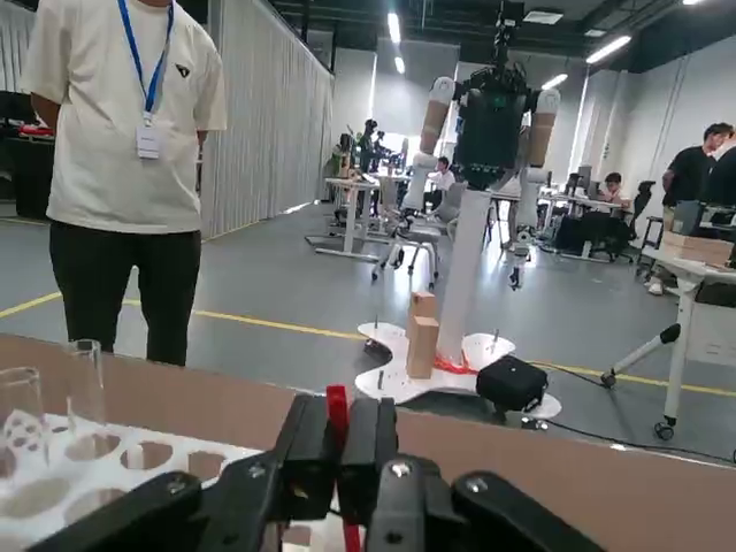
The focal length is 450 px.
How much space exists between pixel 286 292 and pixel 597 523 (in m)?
3.00

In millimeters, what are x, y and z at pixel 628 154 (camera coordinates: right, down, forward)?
(3989, -1959, 6855)

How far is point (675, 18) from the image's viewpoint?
19.822ft

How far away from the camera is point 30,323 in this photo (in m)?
2.23

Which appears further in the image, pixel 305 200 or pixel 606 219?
pixel 305 200

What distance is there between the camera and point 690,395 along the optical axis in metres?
2.33

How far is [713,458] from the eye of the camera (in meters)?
1.76

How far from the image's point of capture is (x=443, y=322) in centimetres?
207.5

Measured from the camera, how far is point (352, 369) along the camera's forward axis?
2.18 metres

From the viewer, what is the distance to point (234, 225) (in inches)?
201.06

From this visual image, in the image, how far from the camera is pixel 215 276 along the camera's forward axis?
11.181 feet

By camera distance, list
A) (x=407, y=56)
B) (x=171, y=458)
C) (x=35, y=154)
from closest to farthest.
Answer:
1. (x=171, y=458)
2. (x=35, y=154)
3. (x=407, y=56)

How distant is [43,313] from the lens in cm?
237.0

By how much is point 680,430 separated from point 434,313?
1.20 m

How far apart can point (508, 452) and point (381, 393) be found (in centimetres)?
134.8

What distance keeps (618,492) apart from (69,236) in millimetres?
1307

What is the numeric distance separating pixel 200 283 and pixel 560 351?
246.3cm

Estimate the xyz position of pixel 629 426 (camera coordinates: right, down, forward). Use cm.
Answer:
(114.3, 64.5, 195.5)

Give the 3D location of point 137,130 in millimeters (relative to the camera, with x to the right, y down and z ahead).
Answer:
(-602, -387, 1136)

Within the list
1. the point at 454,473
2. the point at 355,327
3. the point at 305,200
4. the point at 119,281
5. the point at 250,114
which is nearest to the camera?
the point at 454,473

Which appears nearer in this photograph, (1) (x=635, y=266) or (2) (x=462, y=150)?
(2) (x=462, y=150)

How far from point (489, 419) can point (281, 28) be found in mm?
5404

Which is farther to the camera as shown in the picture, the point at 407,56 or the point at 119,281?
the point at 407,56
